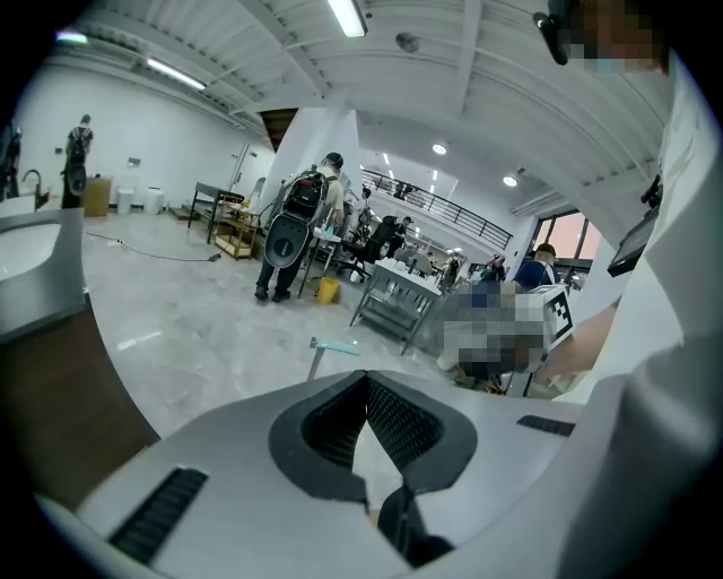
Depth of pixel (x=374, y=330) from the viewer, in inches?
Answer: I'd estimate 78.0 in.
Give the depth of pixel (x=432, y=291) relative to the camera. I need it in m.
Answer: Maybe 1.545 m.
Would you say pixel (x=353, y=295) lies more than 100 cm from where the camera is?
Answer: yes
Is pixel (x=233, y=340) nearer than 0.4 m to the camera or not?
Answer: no
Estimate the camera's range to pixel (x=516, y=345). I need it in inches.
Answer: Somewhere near 6.3 in.
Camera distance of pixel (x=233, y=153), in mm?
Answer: Close to 3045 mm.
